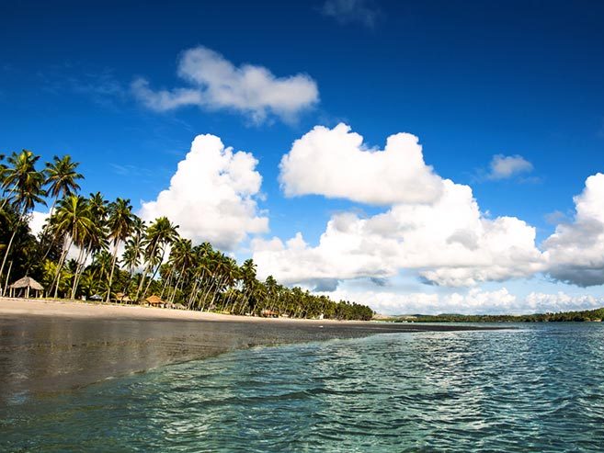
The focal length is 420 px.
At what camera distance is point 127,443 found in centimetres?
786

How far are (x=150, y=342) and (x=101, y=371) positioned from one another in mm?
12009

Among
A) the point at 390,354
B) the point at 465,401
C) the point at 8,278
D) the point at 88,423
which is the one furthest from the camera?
the point at 8,278

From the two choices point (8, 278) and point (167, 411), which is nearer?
point (167, 411)

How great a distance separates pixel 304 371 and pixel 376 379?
10.3 ft

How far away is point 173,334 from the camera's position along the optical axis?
33.8 m

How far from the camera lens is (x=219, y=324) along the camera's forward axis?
62167 mm

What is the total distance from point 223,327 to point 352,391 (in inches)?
1667

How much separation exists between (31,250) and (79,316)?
4335cm

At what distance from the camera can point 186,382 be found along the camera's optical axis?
14103mm

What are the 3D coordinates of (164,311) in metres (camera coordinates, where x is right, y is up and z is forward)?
(-24.43, -15.04, 75.84)

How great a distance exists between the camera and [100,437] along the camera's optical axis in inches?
316

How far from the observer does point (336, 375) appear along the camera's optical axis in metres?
18.0

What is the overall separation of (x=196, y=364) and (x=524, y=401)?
505 inches

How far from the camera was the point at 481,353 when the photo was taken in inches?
1287

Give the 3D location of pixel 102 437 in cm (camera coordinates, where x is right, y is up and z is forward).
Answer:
(-374, -397, 804)

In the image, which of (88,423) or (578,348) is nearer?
(88,423)

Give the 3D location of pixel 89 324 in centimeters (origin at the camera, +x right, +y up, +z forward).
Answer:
(-1796, -835, 3631)

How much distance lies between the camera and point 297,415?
35.6ft

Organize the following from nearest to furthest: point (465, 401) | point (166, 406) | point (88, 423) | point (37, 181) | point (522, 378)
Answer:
point (88, 423)
point (166, 406)
point (465, 401)
point (522, 378)
point (37, 181)

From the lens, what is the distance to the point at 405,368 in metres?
21.3

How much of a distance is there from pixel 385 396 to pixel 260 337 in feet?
87.0

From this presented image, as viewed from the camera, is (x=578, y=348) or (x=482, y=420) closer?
(x=482, y=420)
